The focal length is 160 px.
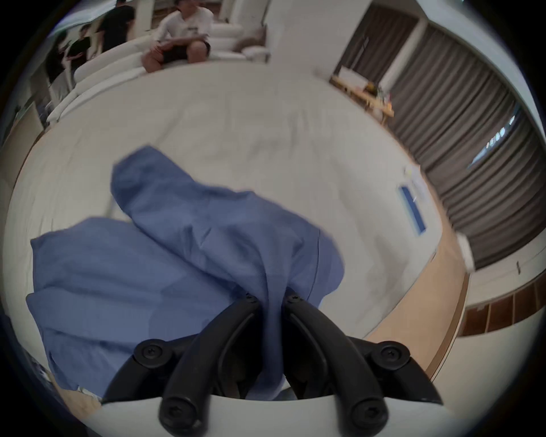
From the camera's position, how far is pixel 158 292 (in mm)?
127

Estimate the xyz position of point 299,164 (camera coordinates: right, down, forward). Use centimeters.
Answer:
(4.6, -9.6, 27.2)

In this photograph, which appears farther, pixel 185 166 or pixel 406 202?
pixel 406 202

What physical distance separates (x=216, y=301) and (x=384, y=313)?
10.29 inches

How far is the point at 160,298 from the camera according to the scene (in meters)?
0.125

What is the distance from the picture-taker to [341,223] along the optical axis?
0.794 ft

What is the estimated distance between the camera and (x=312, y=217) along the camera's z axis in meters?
0.232

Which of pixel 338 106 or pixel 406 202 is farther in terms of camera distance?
pixel 338 106

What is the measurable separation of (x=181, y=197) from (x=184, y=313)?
4.81 inches

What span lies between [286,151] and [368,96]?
1649mm

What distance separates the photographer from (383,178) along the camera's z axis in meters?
0.335

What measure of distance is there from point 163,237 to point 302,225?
156mm

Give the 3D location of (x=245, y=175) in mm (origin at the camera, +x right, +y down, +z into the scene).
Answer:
(-41, -65, 233)

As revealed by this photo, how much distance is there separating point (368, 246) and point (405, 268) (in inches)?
4.66

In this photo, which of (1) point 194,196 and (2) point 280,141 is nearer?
(1) point 194,196

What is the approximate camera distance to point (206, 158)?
0.230 m

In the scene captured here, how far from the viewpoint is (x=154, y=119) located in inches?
9.52

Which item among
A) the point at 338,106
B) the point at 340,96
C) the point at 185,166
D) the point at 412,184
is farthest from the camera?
the point at 340,96

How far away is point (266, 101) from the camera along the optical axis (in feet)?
1.161

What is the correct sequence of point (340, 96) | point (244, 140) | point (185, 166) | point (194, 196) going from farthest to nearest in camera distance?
point (340, 96) → point (244, 140) → point (185, 166) → point (194, 196)

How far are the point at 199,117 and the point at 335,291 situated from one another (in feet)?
1.310

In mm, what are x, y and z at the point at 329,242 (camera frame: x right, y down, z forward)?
(80, 33, 218)

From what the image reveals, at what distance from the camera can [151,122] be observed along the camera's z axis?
0.777ft
